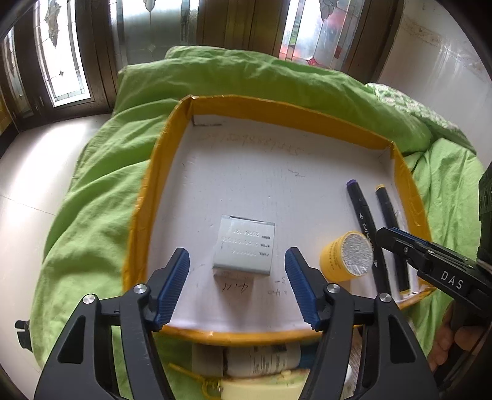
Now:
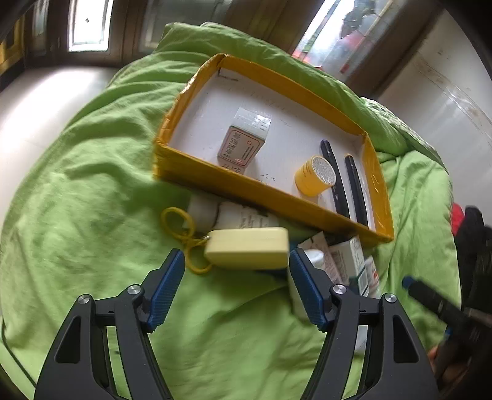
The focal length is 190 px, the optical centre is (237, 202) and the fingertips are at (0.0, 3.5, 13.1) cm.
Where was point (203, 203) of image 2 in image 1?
[206, 356]
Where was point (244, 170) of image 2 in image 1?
[253, 285]
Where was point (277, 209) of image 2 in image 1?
[298, 338]
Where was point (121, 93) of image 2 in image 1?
[81, 201]
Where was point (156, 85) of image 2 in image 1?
[116, 177]
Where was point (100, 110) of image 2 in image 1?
[65, 234]
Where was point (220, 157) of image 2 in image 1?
[217, 276]
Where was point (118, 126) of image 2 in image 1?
[88, 261]
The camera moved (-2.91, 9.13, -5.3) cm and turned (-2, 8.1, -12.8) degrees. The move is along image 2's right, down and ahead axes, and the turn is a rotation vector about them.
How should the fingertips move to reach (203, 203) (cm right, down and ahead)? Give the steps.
In image 1: (206, 356)
Lens distortion: too large to triangulate
Depth by eye ≈ 14.3 cm
Right of the camera = (x − centre x) × depth / focal length = (203 − 237) × 14.3 / 190 = -2.6 cm
Down from the camera = (y − centre y) × depth / focal length = (203 − 202) × 14.3 / 190 = 0.1 cm
Offset = (right, down, depth) − fingertips = (-2.6, 0.1, 14.3) − (0.0, 3.5, 13.1) = (-2.6, -3.4, 1.2) cm
Would the fingertips close on that exact spot? no
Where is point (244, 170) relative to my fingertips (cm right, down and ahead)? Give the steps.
In image 1: (253, 285)
Lens distortion: small
Corrected for the turn = (253, 285) rotated by (2, -8.1, 12.8) degrees = (208, 276)
Disparity in y = 276 − 170 = 106 px
Pixels from centre = 276 − 202 = 74 px
Depth = (focal length × move down − pixels from centre × move ahead) / disparity = (190 × 9.13 − 74 × (-5.3)) / 106 = (1734.7 − (-392.2)) / 106 = 2126.9 / 106 = 20.1 cm
Right of the camera = (x − centre x) × depth / focal length = (244 − 237) × 20.1 / 190 = 0.7 cm
Down from the camera = (y − centre y) × depth / focal length = (170 − 202) × 20.1 / 190 = -3.4 cm
Offset = (right, down, depth) − fingertips = (0.7, -3.4, 20.1) − (0.0, 3.5, 13.1) = (0.7, -6.9, 7.0) cm
Would the fingertips close on that exact spot? no
